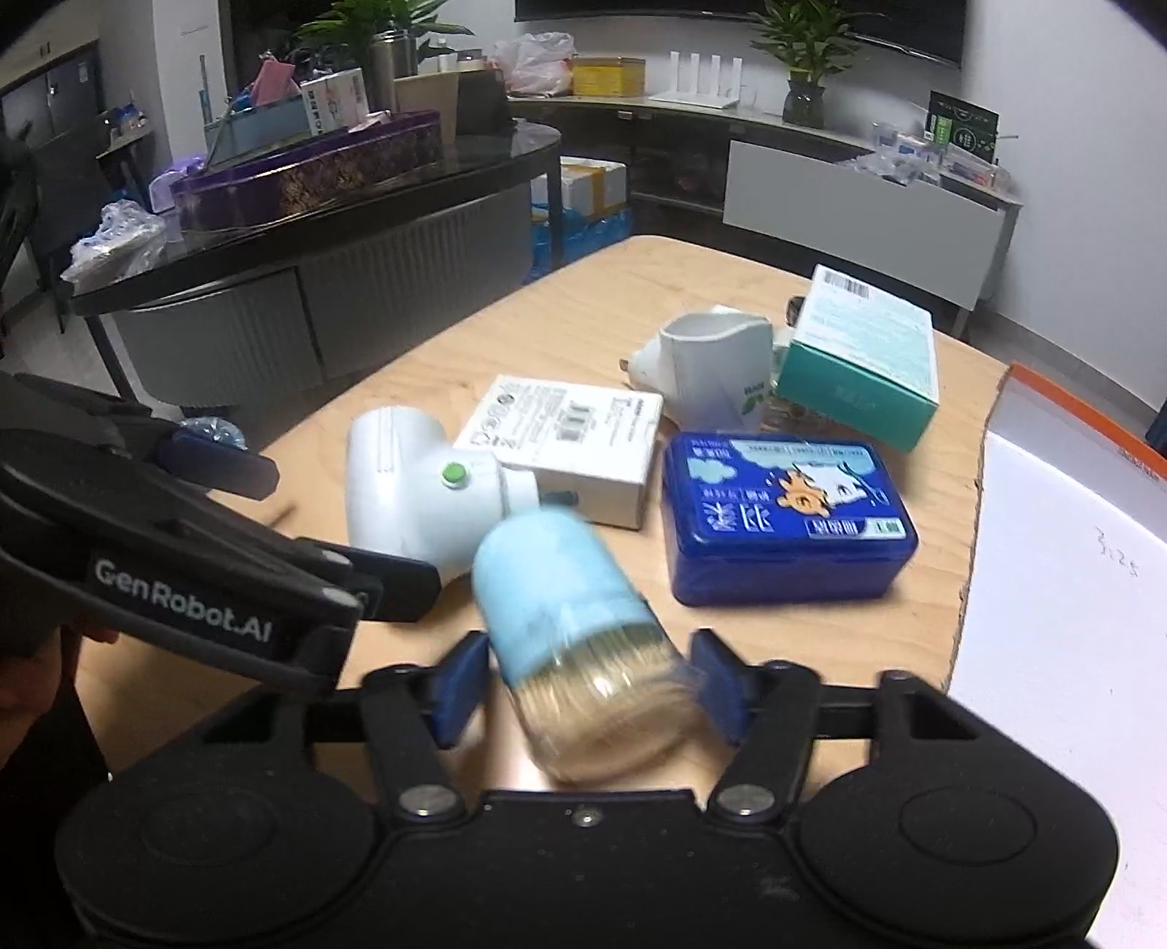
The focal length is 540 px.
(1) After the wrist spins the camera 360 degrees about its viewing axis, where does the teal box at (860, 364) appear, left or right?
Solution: right
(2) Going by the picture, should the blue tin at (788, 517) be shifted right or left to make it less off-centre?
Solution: left
